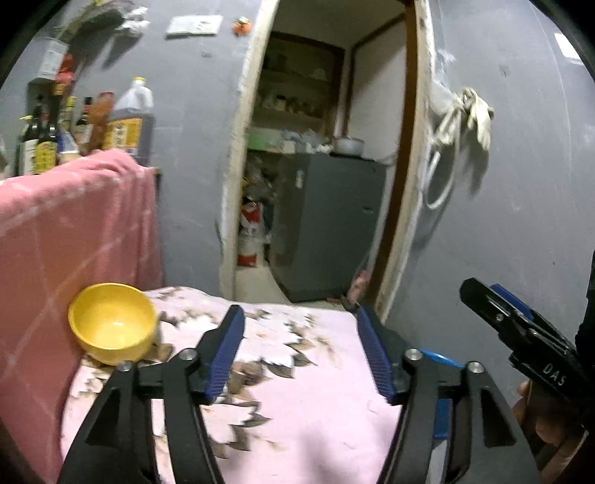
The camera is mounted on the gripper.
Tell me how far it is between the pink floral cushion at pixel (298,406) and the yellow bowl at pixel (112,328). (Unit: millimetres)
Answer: 305mm
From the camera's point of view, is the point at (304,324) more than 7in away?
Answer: Yes
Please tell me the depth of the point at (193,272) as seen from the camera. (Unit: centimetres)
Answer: 70cm
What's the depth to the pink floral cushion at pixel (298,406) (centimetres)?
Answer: 23cm
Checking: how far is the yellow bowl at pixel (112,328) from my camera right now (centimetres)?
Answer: 26cm
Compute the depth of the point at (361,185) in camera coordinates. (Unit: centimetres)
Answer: 118cm
